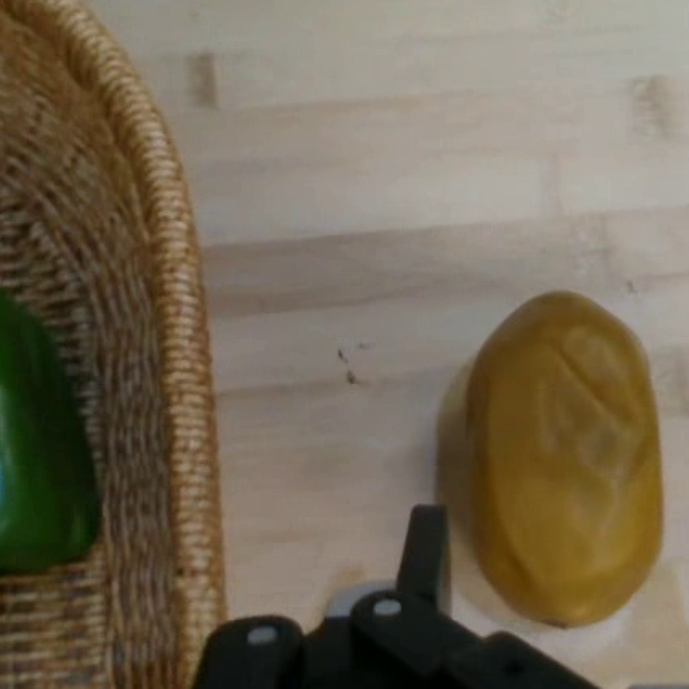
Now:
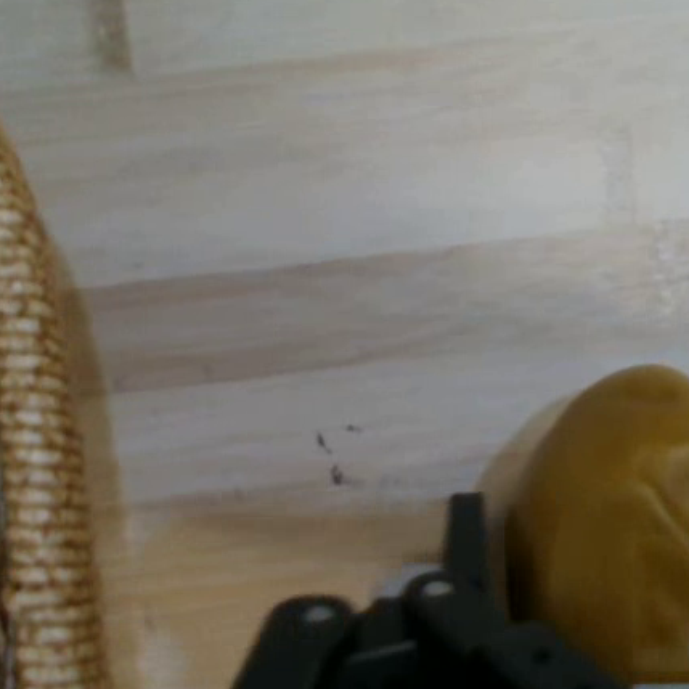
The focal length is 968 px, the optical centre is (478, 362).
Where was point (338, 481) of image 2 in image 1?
[351, 381]
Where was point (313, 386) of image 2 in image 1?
[336, 318]
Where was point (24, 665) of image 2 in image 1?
[177, 415]
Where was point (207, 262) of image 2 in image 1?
[266, 234]
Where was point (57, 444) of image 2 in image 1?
[197, 294]
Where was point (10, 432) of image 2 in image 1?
[172, 285]
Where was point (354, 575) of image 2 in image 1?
[360, 446]
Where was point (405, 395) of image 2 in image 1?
[399, 325]
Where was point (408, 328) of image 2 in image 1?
[403, 281]
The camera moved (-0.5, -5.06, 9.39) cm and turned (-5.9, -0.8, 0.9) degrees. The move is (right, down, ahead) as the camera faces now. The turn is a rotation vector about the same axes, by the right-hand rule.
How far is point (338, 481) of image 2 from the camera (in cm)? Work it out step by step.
Same point in image 1: (351, 381)
Lens distortion: small
With the camera's turn undone = (351, 381) rotated by (5.9, 0.8, -0.9) degrees = (364, 283)
Disparity in y = 283 − 481 = -198 px
Pixels from centre = 283 − 362 = -79 px
Depth = (focal length × move down − pixels from centre × move ahead) ÷ disparity = (968 × (-5.06) − (-79) × 9.39) ÷ (-198) = (-4898.08 − (-741.81)) ÷ (-198) = -4156.27 ÷ (-198) = 21.0 cm
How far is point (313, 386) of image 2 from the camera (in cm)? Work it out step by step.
Same point in image 1: (336, 318)
Lens distortion: small
With the camera's turn undone = (336, 318) rotated by (5.9, 0.8, -0.9) degrees = (347, 220)
Disparity in y = 220 − 386 = -166 px
Pixels from centre = 220 − 362 = -142 px
Depth = (focal length × move down − pixels from centre × move ahead) ÷ disparity = (968 × (-5.06) − (-142) × 9.39) ÷ (-166) = (-4898.08 − (-1333.38)) ÷ (-166) = -3564.7 ÷ (-166) = 21.5 cm
